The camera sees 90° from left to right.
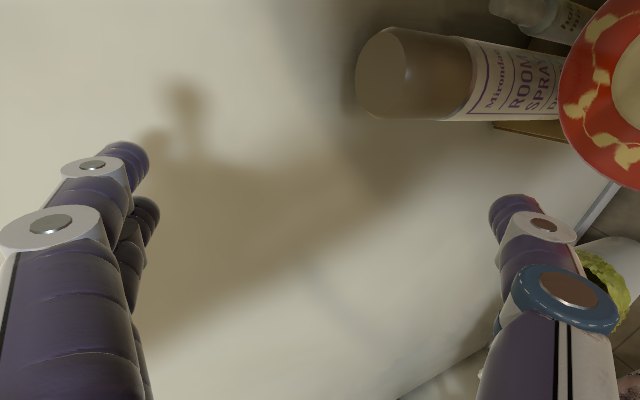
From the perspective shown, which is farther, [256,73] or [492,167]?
[492,167]

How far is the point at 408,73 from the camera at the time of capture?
8.10 inches

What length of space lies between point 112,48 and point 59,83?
3.7 centimetres

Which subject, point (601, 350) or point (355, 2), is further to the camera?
point (355, 2)

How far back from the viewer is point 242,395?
508mm

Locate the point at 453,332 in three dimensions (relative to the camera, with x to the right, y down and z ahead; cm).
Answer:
(38.0, 37.7, 91.8)

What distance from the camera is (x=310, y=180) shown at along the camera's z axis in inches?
12.98

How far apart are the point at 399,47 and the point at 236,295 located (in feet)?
0.993

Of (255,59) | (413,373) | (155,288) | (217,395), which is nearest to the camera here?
(255,59)

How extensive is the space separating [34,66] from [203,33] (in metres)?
0.096

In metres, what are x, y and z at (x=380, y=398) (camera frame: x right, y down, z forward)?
(0.173, 0.566, 0.919)

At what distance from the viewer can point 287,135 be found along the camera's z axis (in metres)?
0.287

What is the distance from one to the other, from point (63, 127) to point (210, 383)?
384 mm

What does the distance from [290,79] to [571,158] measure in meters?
0.650

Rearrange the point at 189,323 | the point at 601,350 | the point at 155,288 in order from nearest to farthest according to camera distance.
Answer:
the point at 601,350 → the point at 155,288 → the point at 189,323

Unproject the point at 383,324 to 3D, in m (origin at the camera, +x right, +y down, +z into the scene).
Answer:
(0.125, 0.244, 0.632)

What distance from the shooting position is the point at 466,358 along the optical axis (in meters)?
1.191

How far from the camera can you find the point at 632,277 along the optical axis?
0.749 metres

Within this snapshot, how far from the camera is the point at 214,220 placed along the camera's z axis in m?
0.298

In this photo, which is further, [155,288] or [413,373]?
[413,373]

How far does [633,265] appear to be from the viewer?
0.779 metres

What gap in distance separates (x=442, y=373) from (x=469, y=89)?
3.815ft

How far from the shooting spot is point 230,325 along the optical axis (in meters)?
0.396
